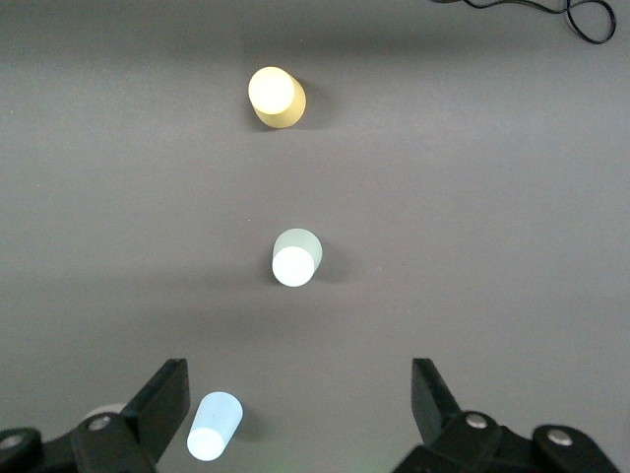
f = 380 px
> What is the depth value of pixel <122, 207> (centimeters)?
59.1 cm
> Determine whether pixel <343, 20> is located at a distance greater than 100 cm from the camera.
no
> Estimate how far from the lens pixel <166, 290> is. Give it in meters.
0.616 m
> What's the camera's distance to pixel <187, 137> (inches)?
22.3 in
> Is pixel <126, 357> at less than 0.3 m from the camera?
no
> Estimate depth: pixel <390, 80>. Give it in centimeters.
54.4 cm
